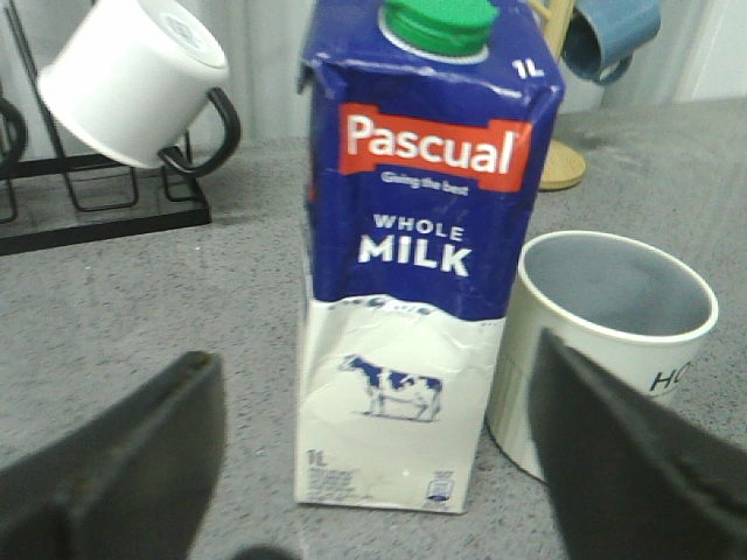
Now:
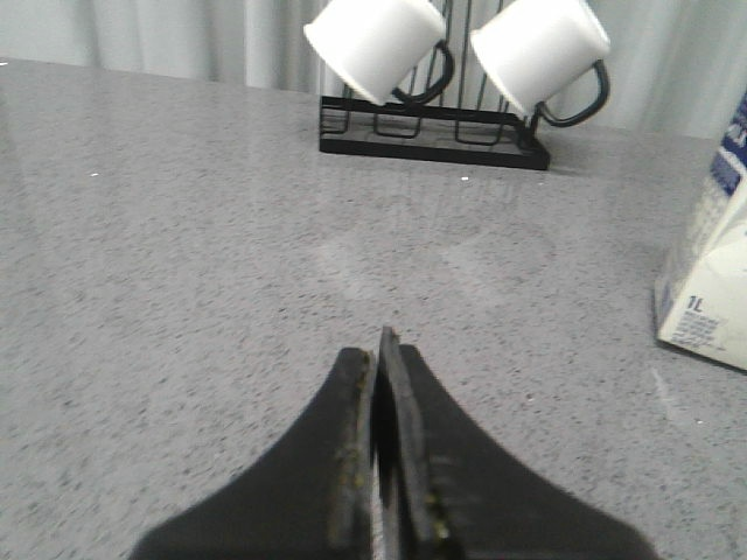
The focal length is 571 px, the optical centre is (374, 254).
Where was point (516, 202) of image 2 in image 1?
[155, 290]
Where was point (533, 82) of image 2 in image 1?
[135, 131]
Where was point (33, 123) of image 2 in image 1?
out of view
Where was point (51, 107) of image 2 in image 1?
out of view
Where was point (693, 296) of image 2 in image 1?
[311, 451]
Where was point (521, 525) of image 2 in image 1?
on the gripper
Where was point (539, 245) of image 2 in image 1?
[170, 363]
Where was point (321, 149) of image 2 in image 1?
out of view
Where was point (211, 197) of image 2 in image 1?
out of view
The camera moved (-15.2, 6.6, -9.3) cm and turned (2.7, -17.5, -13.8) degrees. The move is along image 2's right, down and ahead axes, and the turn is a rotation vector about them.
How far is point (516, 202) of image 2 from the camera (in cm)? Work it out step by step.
In image 1: (155, 290)
Lens distortion: small
Corrected for the turn = (155, 290) rotated by (-2.7, 17.5, 13.8) degrees = (332, 284)
Shift in x = 332 - 516 = -184 px
Pixels from centre = 332 - 374 = -42 px
Depth = (focal length × move right - pixels from centre × move ahead) / shift = (571 × (-15.2) - (-42) × (-9.3)) / (-184) = (-8679.2 - 390.6) / (-184) = -9069.8 / (-184) = 49.3 cm
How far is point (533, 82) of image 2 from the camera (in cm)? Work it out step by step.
In image 1: (135, 131)
Lens distortion: small
Corrected for the turn = (135, 131) rotated by (-2.7, 17.5, 13.8) degrees = (351, 137)
Shift in x = 351 - 533 = -182 px
Pixels from centre = 351 - 374 = -23 px
Depth = (focal length × move right - pixels from centre × move ahead) / shift = (571 × (-15.2) - (-23) × (-9.3)) / (-182) = (-8679.2 - 213.9) / (-182) = -8893.1 / (-182) = 48.9 cm
